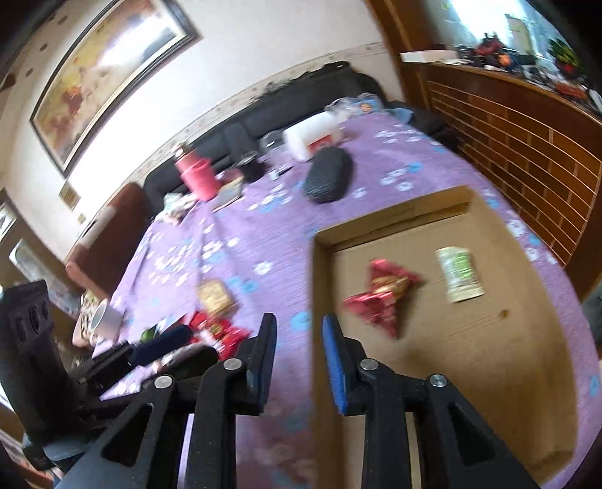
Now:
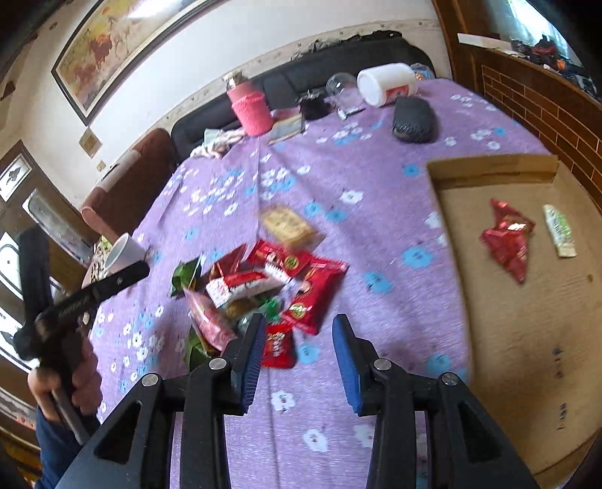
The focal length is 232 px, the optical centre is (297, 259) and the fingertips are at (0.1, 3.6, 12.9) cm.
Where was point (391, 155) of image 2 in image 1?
[301, 220]
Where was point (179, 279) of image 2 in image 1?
[144, 342]
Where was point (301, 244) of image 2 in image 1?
[221, 314]
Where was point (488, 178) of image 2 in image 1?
[387, 229]
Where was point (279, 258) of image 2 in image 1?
[206, 326]
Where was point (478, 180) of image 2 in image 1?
[376, 234]
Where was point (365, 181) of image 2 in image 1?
[275, 251]
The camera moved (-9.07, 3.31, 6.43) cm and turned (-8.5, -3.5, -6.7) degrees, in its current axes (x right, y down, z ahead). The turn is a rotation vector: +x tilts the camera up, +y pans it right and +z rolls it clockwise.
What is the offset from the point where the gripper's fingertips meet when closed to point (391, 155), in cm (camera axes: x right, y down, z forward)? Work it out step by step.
Match in image 1: (301, 220)
Lens distortion: too large to triangulate
Depth by eye ≈ 27.6 cm
Right of the camera ≈ 12.9 cm
Down from the camera ≈ -14.3 cm
Offset = (right, down, depth) - fingertips = (12.9, -14.3, 27.6) - (0.1, 3.6, 12.9) = (12.8, -17.9, 14.7) cm
Between the fingers? no
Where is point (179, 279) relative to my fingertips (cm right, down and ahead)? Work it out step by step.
Match in image 1: (144, 342)
Lens distortion: too large to triangulate
Depth by eye ≈ 26.7 cm
Right of the camera ≈ -15.0 cm
Down from the camera ≈ 2.5 cm
Offset = (right, down, depth) - fingertips = (-15.0, 2.5, 26.7) - (0.1, 3.6, 12.9) = (-15.1, -1.1, 13.8) cm
Between the fingers? no
